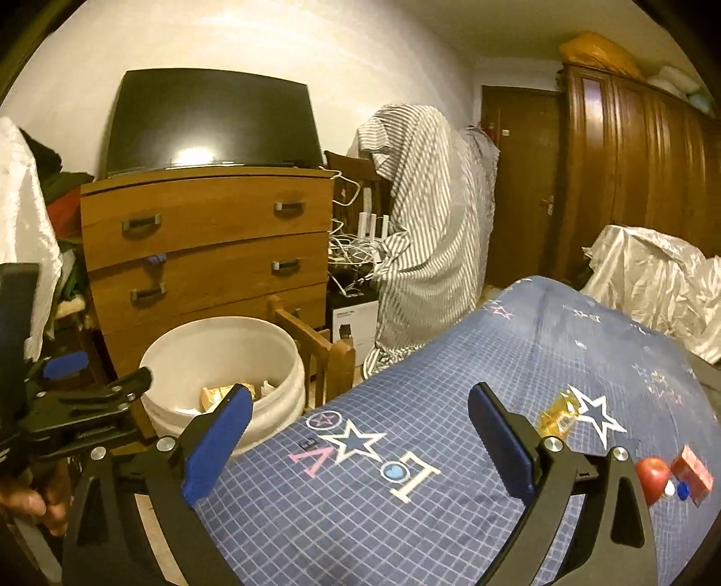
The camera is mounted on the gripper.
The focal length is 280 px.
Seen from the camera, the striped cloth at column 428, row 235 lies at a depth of 130.6 cm.
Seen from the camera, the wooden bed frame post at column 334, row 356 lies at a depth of 40.6 cm.
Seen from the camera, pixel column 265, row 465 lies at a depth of 23.1 cm.
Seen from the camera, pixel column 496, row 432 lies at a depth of 8.5 cm.
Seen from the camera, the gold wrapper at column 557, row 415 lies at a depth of 28.1 cm.
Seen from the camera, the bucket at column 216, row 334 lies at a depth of 45.1 cm.
